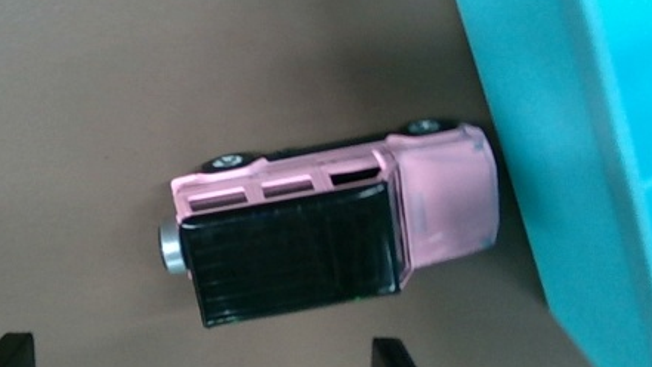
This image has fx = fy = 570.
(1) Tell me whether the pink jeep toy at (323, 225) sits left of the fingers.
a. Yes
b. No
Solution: b.
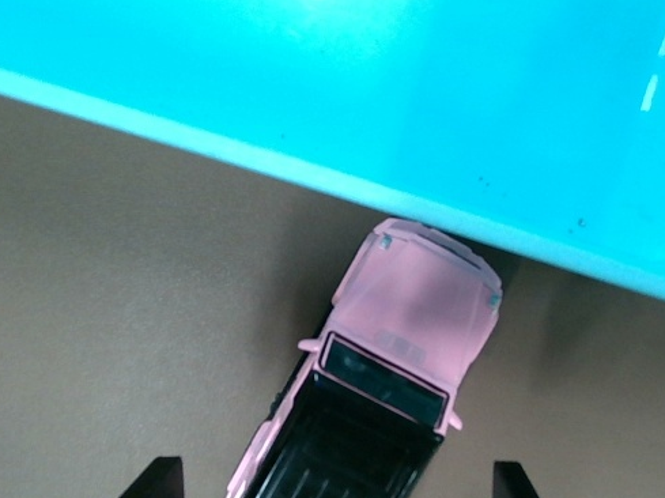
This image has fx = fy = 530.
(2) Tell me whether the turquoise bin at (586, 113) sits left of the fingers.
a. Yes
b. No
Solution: b.
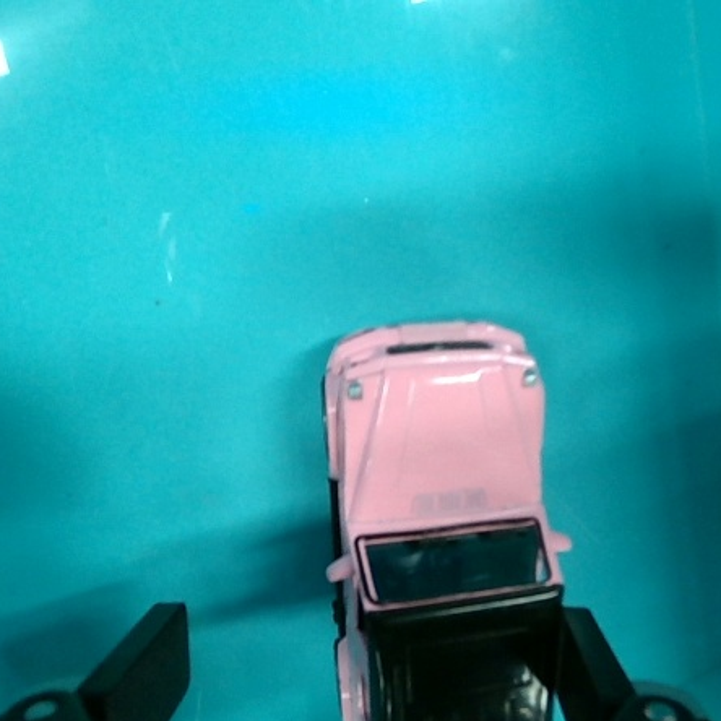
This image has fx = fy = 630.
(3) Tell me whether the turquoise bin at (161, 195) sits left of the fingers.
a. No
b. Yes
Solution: b.
